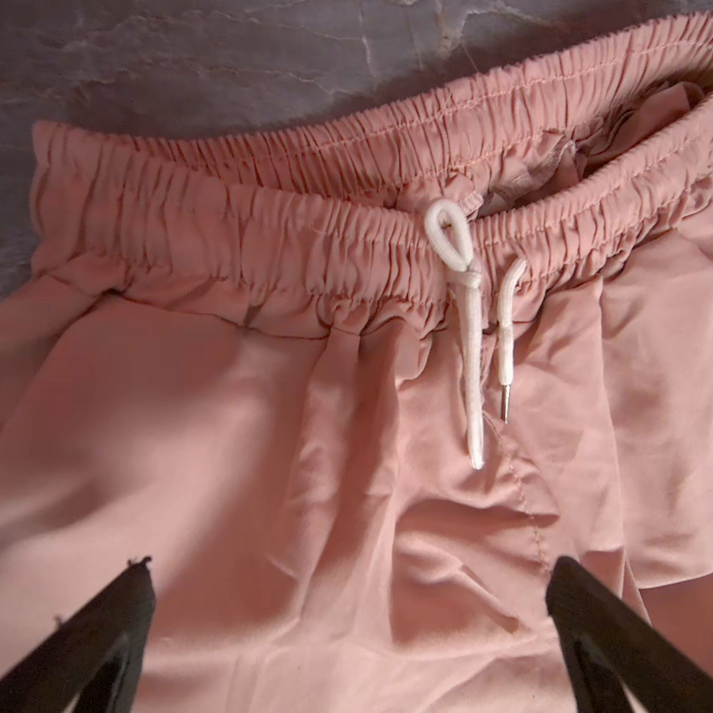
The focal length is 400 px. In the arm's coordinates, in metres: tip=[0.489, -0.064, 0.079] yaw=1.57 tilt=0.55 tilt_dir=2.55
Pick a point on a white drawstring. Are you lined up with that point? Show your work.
White drawstring: at (445, 214)
Spot straight below the gripper: (315, 530)
Gap right in the image ≈ 0.044 m
Gap up in the image ≈ 0.094 m
Image right, in the arm's axes = (cos(yaw), sin(yaw)) = (cos(1.57), sin(1.57)) = (0.001, 1.000)
Image up, in the arm's axes = (-sin(yaw), cos(yaw)) = (-1.000, 0.001)
Move = gap right · image right + gap up · image up = 0.044 · (0.001, 1.000) + 0.094 · (-1.000, 0.001) = (-0.094, 0.044) m
Target = tip + move = (0.489, -0.064) + (-0.094, 0.044) = (0.395, -0.020) m
Length of the move = √((-0.094)² + 0.044²) = 0.104 m
Lined up (within 0.02 m)? 0.104 ≥ 0.02, so no
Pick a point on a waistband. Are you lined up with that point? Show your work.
Waistband: at (286, 211)
Spot straight below the gripper: (315, 530)
Gap right in the image ≈ -0.006 m
Gap up in the image ≈ 0.094 m
Image right, in the arm's axes = (cos(yaw), sin(yaw)) = (cos(1.57), sin(1.57)) = (0.001, 1.000)
Image up, in the arm's axes = (-sin(yaw), cos(yaw)) = (-1.000, 0.001)
Move = gap right · image right + gap up · image up = -0.006 · (0.001, 1.000) + 0.094 · (-1.000, 0.001) = (-0.094, -0.006) m
Target = tip + move = (0.489, -0.064) + (-0.094, -0.006) = (0.395, -0.070) m
Length of the move = √((-0.094)² + (-0.006)²) = 0.094 m
Lined up (within 0.02 m)? 0.094 ≥ 0.02, so no
